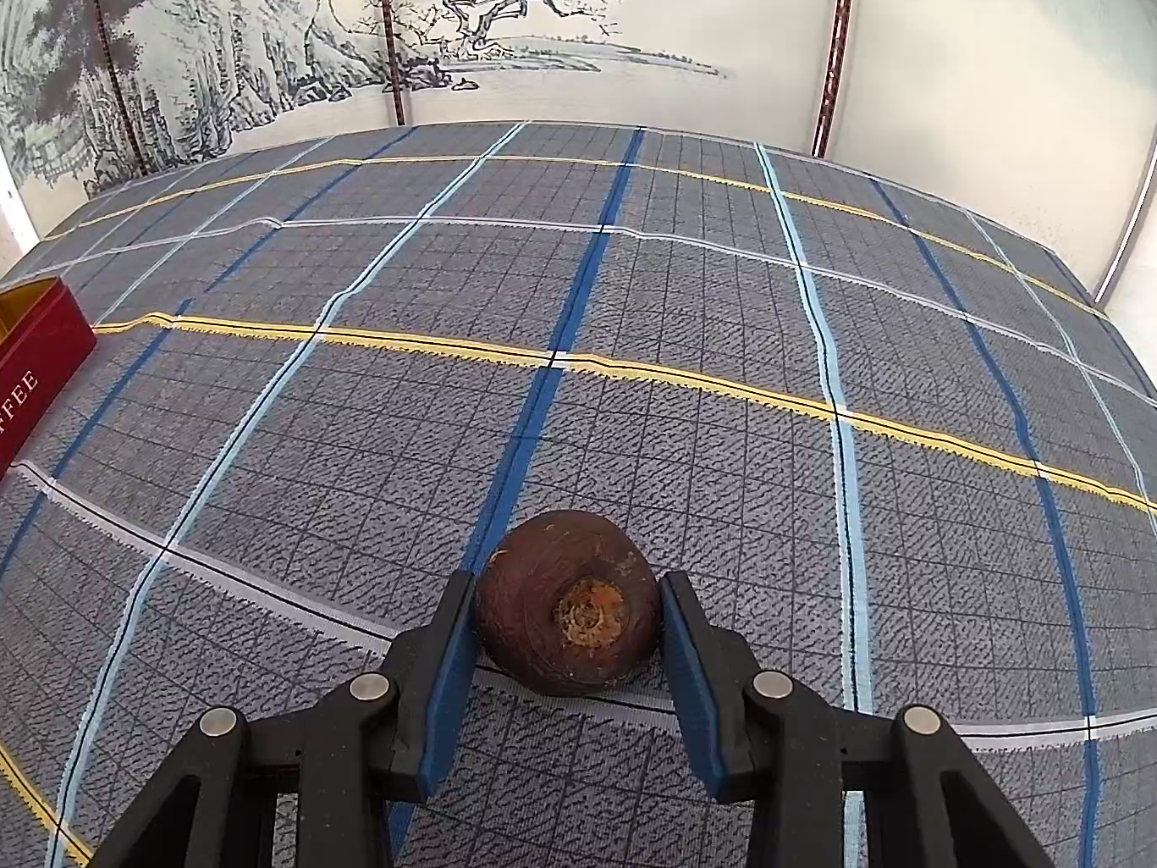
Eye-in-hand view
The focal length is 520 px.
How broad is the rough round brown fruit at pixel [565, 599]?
1.5 inches wide.
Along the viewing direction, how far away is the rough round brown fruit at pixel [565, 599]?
Estimated at 4.0 inches.
